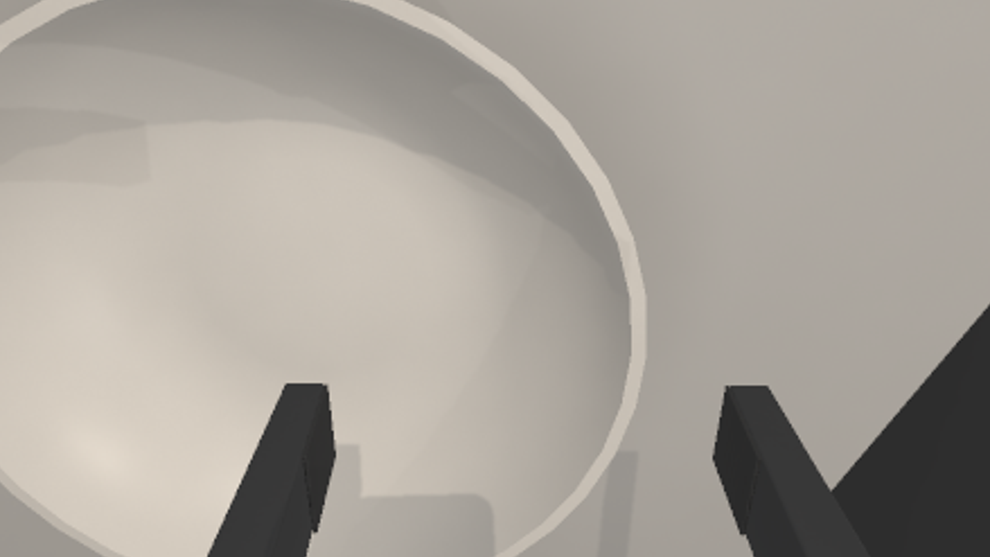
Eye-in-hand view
Input: Looking at the gripper, is the bowl at pixel 258,251 off to its left or its right? Format: JSON
Output: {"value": "left"}
Input: Does pixel 156,310 lie left or right of the jaws? Format: JSON
Output: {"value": "left"}
Input: How much space is there between your fingertips and pixel 889,289 in cm? Format: JSON
Output: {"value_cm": 11.3}
Input: find the forward offset of pixel 156,310 from the fingertips along the gripper's pointing direction
Report lengths in cm. Format: JSON
Output: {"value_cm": 6.2}
Input: How far does the hand need to go straight ahead to be even with the bowl at pixel 258,251 in cm? Format: JSON
Output: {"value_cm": 6.3}
